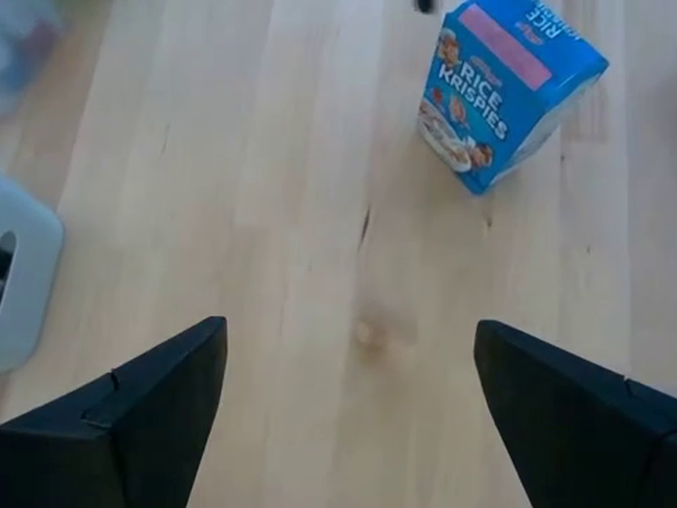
camera depth of the point at 182,109 ... 35.9 cm
camera depth of the point at 429,172 ... 34.5 cm
camera depth of the point at 169,234 ... 33.5 cm
camera depth of the point at 373,360 ... 31.4 cm
camera depth of the point at 20,41 ... 34.1 cm
camera depth of the point at 673,112 ... 35.8 cm
